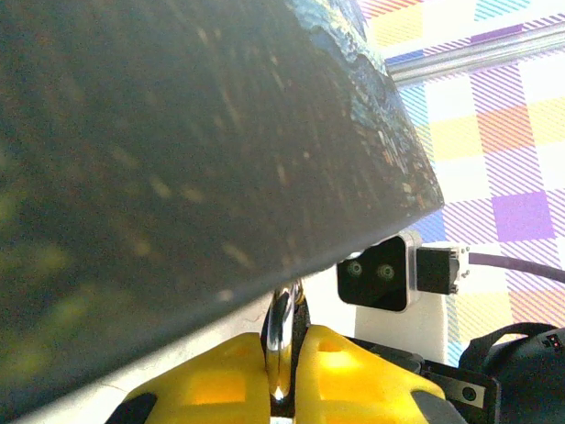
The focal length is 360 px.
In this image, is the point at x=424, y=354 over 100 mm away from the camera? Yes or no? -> yes
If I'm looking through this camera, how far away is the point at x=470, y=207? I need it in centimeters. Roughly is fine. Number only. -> 69
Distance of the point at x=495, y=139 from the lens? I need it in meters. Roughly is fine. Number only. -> 0.70
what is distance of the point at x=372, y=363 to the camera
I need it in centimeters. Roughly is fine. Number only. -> 7
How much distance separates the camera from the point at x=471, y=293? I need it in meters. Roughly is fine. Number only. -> 0.66
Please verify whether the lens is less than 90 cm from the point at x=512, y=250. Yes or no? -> yes
